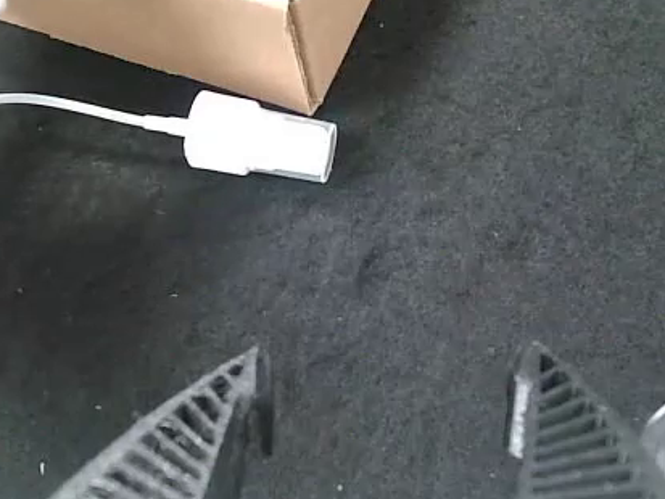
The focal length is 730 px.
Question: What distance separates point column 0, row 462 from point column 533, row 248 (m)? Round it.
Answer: 0.16 m

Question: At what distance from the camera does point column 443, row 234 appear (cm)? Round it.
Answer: 21 cm

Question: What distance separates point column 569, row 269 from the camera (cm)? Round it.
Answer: 20 cm

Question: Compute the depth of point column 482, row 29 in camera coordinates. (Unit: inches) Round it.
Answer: 9 in

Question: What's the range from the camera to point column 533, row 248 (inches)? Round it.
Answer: 8 in

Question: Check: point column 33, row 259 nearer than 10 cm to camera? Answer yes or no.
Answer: no

